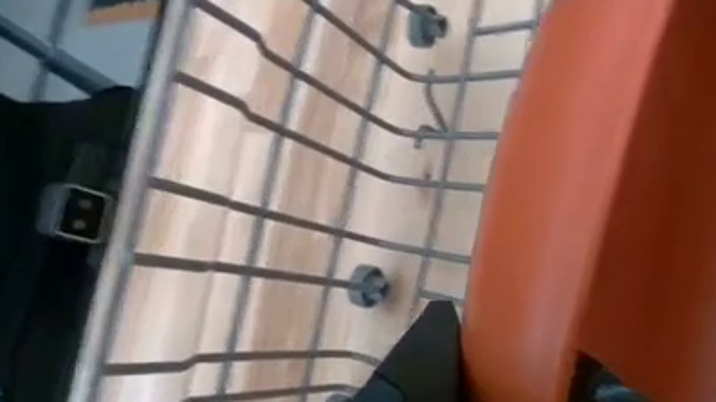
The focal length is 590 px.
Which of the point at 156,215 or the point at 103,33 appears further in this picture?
the point at 103,33

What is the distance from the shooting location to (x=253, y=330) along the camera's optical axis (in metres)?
0.411

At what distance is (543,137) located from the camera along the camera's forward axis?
73 mm

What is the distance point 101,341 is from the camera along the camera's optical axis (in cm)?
20.4

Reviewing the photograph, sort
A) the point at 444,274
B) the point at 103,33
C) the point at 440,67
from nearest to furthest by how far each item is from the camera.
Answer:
1. the point at 444,274
2. the point at 440,67
3. the point at 103,33

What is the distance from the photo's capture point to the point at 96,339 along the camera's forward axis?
0.666 feet

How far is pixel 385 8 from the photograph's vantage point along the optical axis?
1.397 ft

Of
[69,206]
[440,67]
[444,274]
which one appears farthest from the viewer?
[69,206]

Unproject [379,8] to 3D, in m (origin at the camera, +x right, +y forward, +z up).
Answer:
(0.017, 0.428, 0.139)

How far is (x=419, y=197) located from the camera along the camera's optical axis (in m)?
0.365

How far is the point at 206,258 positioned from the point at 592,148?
1.374 ft

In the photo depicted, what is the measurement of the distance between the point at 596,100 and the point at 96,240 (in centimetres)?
52.2

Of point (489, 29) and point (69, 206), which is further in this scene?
point (69, 206)

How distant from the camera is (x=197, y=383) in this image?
42.5 centimetres

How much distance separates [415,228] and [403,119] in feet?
0.251

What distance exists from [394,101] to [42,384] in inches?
23.08

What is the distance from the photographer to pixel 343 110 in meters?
0.421

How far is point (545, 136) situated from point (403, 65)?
1.116 feet

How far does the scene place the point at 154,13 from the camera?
6.735ft

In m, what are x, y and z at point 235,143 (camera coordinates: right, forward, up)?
(-0.095, 0.475, 0.045)

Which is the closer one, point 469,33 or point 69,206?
point 469,33

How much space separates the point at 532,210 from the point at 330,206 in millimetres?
335

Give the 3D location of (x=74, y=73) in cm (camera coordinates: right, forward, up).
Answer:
(-50.3, 110.2, 22.8)
